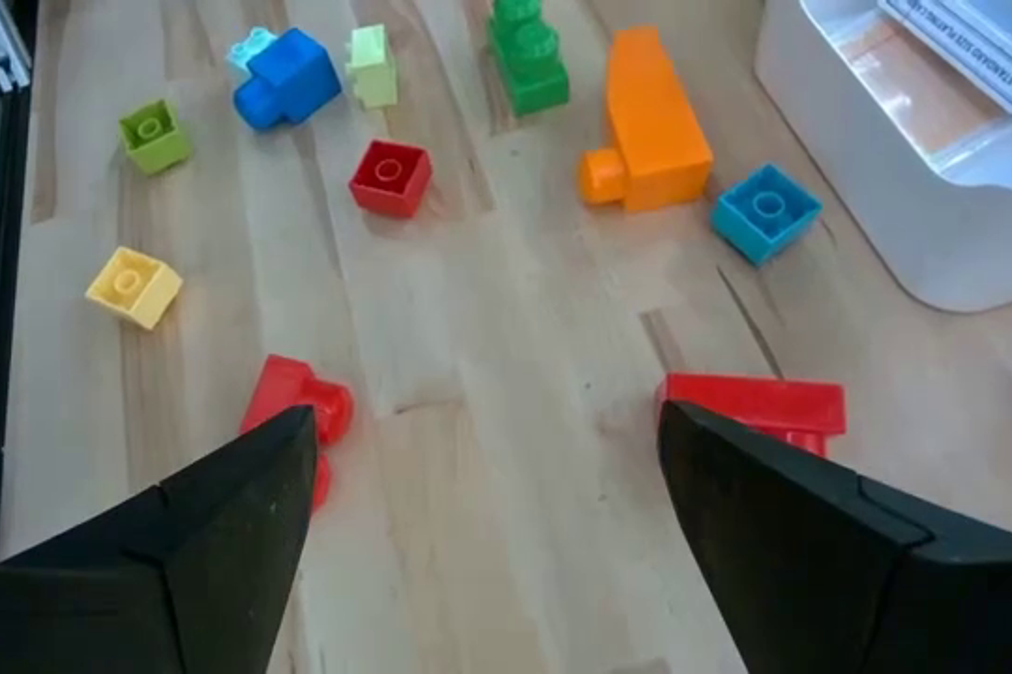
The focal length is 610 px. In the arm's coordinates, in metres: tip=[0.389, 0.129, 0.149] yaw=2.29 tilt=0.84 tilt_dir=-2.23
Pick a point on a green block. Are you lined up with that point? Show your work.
Green block: pixel (523, 51)
Where the gripper would land if it went straight down: (553, 548)
Error right in the image ≈ 0.005 m (as if seen from straight overhead; perspective puts the point's pixel left of the landing spot)
Error up in the image ≈ 0.242 m
Image right, in the arm's axes = (cos(yaw), sin(yaw)) = (cos(2.29), sin(2.29)) = (-0.659, 0.752)
Image up, in the arm's axes = (-sin(yaw), cos(yaw)) = (-0.752, -0.659)
Move = error right × image right + error up × image up = 0.005 × (-0.659, 0.752) + 0.242 × (-0.752, -0.659) = (-0.185, -0.156) m
New position = tip + move = (0.389, 0.129) + (-0.185, -0.156) = (0.204, -0.027) m
Distance to move = √((-0.185)² + (-0.156)²) = 0.242 m
Lined up (within 0.02 m)? 0.242 ≥ 0.02, so no
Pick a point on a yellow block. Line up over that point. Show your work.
Yellow block: pixel (135, 287)
Where the gripper would land if it went straight down: (553, 548)
Error right in the image ≈ -0.197 m
Error up in the image ≈ 0.126 m
Image right, in the arm's axes = (cos(yaw), sin(yaw)) = (cos(2.29), sin(2.29)) = (-0.659, 0.752)
Image up, in the arm's axes = (-sin(yaw), cos(yaw)) = (-0.752, -0.659)
Move = error right × image right + error up × image up = -0.197 × (-0.659, 0.752) + 0.126 × (-0.752, -0.659) = (0.035, -0.231) m
New position = tip + move = (0.389, 0.129) + (0.035, -0.231) = (0.424, -0.102) m
Distance to move = √(0.035² + (-0.231)²) = 0.234 m
Already lined up (within 0.02 m)? 0.234 ≥ 0.02, so no
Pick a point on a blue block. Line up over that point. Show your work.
Blue block: pixel (293, 81)
Where the gripper would land if it went straight down: (553, 548)
Error right in the image ≈ -0.125 m
Error up in the image ≈ 0.250 m
Image right, in the arm's axes = (cos(yaw), sin(yaw)) = (cos(2.29), sin(2.29)) = (-0.659, 0.752)
Image up, in the arm's axes = (-sin(yaw), cos(yaw)) = (-0.752, -0.659)
Move = error right × image right + error up × image up = -0.125 × (-0.659, 0.752) + 0.250 × (-0.752, -0.659) = (-0.106, -0.259) m
New position = tip + move = (0.389, 0.129) + (-0.106, -0.259) = (0.283, -0.130) m
Distance to move = √((-0.106)² + (-0.259)²) = 0.280 m
Already lined up (within 0.02 m)? 0.280 ≥ 0.02, so no
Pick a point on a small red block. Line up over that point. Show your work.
Small red block: pixel (388, 173)
Where the gripper would land if it went straight down: (553, 548)
Error right in the image ≈ -0.071 m
Error up in the image ≈ 0.187 m
Image right, in the arm's axes = (cos(yaw), sin(yaw)) = (cos(2.29), sin(2.29)) = (-0.659, 0.752)
Image up, in the arm's axes = (-sin(yaw), cos(yaw)) = (-0.752, -0.659)
Move = error right × image right + error up × image up = -0.071 × (-0.659, 0.752) + 0.187 × (-0.752, -0.659) = (-0.094, -0.177) m
New position = tip + move = (0.389, 0.129) + (-0.094, -0.177) = (0.295, -0.048) m
Distance to move = √((-0.094)² + (-0.177)²) = 0.200 m
Already lined up (within 0.02 m)? 0.200 ≥ 0.02, so no
